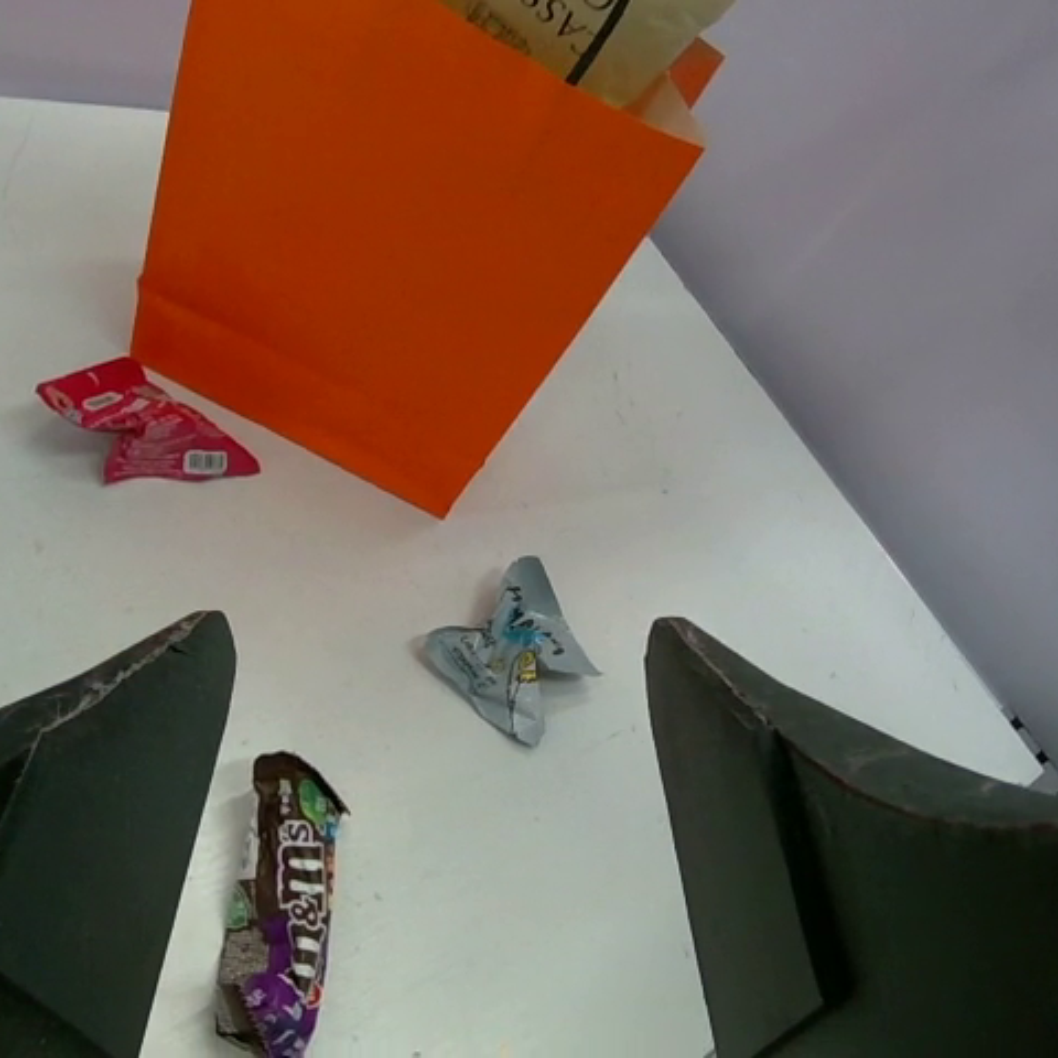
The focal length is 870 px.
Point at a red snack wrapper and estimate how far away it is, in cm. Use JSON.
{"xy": [166, 439], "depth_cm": 44.8}
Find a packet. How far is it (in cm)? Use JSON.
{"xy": [494, 660], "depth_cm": 47.8}
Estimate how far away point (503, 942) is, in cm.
40.7
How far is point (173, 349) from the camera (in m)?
0.49
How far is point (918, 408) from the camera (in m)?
0.73
